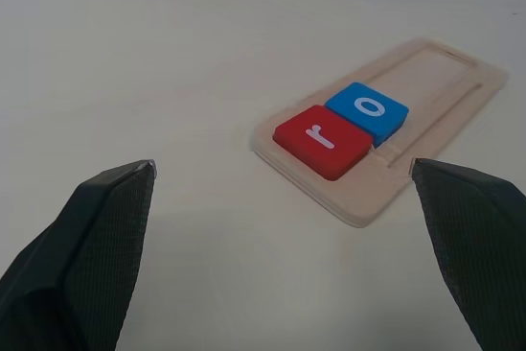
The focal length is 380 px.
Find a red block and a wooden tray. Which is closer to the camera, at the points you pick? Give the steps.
Red block: pixel (321, 138), depth ≈ 16.4 cm
Wooden tray: pixel (444, 83), depth ≈ 22.4 cm
Compare the depths: 16.4 < 22.4
Closer: red block
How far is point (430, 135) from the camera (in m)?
0.186
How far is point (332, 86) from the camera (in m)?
0.208
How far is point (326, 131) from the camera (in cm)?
16.8
